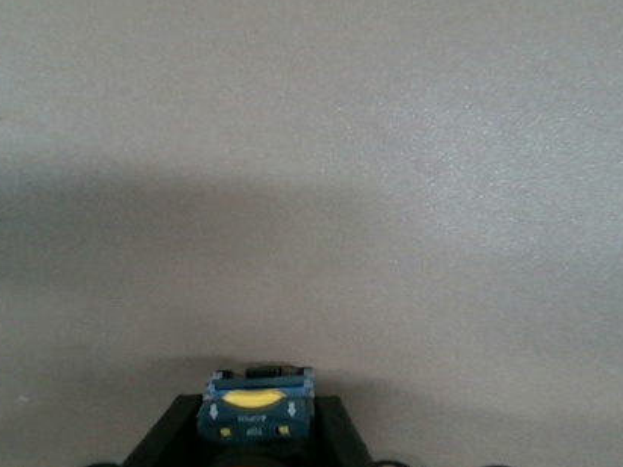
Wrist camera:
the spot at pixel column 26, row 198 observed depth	17.3 cm
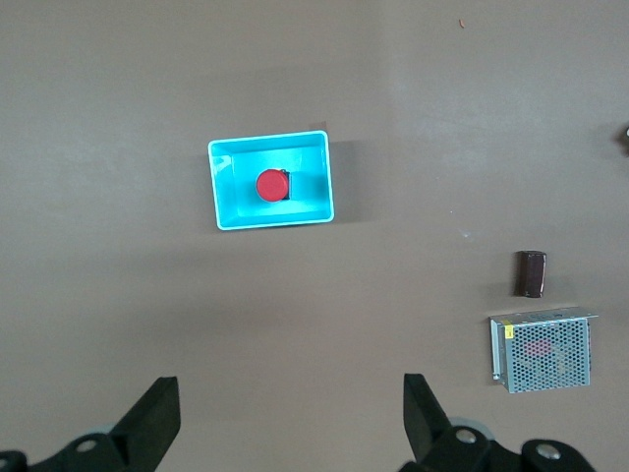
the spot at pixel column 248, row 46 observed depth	50.3 cm
